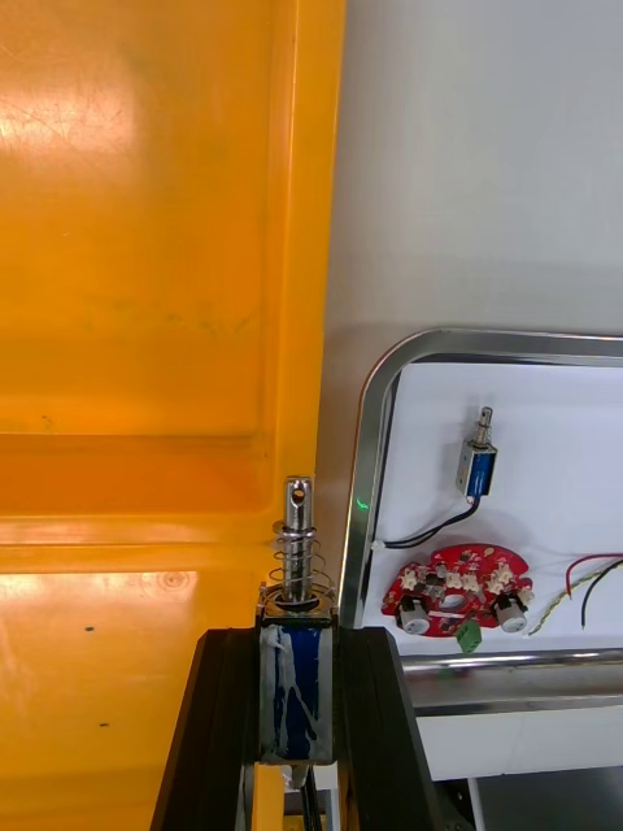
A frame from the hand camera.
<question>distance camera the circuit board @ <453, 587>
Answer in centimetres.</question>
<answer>31 cm</answer>
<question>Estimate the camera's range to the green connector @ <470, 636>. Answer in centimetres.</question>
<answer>33 cm</answer>
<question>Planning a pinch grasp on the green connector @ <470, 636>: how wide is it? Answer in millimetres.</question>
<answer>16 mm</answer>
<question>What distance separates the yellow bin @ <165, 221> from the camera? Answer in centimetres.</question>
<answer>23 cm</answer>
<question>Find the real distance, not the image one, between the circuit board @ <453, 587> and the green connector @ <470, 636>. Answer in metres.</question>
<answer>0.05 m</answer>
